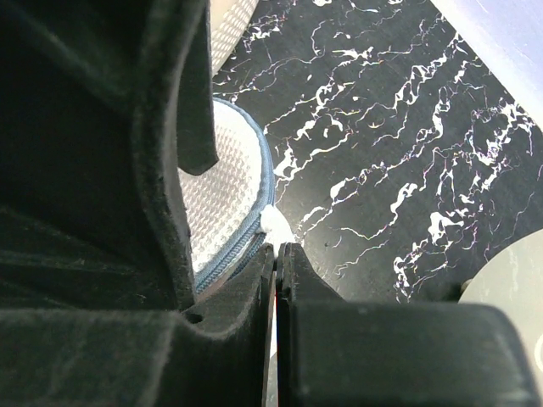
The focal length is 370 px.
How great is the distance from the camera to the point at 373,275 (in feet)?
1.165

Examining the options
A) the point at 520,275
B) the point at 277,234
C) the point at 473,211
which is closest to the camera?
the point at 277,234

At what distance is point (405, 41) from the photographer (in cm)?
48.5

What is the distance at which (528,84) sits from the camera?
0.527 m

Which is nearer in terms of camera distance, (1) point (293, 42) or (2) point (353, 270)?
(2) point (353, 270)

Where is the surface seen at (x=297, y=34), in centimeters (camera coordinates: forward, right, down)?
(42.3, 3.1, -19.5)

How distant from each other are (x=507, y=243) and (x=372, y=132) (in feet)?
0.719

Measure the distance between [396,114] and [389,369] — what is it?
44.6 cm

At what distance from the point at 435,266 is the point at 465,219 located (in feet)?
0.265

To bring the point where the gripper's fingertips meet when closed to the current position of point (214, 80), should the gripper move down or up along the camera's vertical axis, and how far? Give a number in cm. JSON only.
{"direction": "up", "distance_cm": 13.9}

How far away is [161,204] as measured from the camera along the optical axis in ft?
0.249

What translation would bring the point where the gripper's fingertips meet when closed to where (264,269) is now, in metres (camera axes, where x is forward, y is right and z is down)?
(-0.041, -0.005, 0.001)

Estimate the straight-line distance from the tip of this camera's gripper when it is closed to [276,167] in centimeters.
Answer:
21.5

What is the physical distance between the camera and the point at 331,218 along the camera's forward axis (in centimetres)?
36.0

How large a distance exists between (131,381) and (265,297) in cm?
5.8

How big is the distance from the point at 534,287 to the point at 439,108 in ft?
0.883

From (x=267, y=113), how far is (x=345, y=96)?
0.103m

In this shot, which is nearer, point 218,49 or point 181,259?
point 181,259

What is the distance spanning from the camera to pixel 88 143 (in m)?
0.064

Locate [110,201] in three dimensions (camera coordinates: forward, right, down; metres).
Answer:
(0.074, -0.031, 0.000)

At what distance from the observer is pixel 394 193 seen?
1.297 feet

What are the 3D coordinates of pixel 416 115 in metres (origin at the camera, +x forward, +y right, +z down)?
(0.446, 0.181, -0.109)

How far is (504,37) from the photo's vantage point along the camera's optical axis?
51.7cm

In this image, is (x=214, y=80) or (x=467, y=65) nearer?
(x=214, y=80)

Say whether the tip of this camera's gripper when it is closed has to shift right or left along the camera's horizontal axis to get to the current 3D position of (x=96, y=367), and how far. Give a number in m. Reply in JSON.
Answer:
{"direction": "left", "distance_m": 0.017}

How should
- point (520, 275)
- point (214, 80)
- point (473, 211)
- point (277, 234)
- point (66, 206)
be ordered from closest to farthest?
point (66, 206) < point (277, 234) < point (520, 275) < point (214, 80) < point (473, 211)

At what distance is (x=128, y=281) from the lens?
9.3cm
